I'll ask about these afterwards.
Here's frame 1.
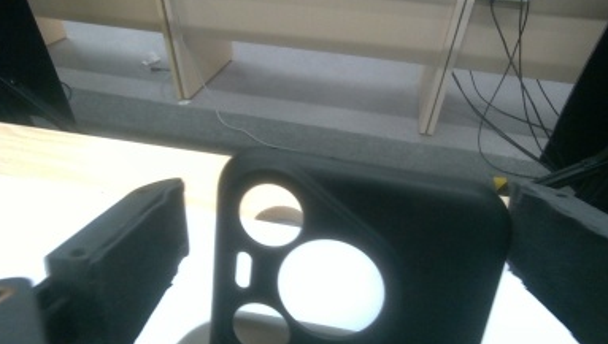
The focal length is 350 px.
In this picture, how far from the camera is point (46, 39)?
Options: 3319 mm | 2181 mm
2181 mm

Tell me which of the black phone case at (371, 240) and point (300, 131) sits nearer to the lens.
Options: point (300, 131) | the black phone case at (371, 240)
the black phone case at (371, 240)

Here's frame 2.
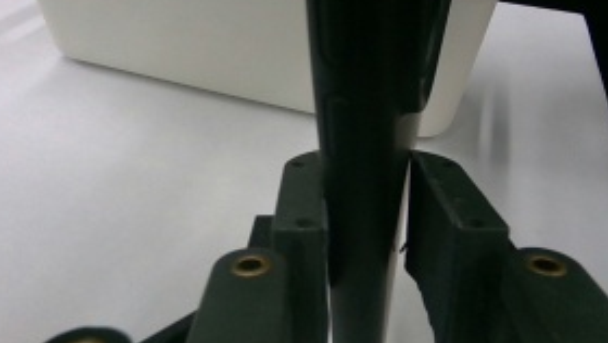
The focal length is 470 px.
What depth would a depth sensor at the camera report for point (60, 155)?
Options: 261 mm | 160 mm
261 mm

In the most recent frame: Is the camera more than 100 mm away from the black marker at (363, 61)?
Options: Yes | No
No

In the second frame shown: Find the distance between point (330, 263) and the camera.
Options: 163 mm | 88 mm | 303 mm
88 mm

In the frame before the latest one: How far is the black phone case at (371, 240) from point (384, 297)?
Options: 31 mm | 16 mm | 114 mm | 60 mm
16 mm

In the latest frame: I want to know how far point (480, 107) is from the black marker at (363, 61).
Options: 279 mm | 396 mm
279 mm

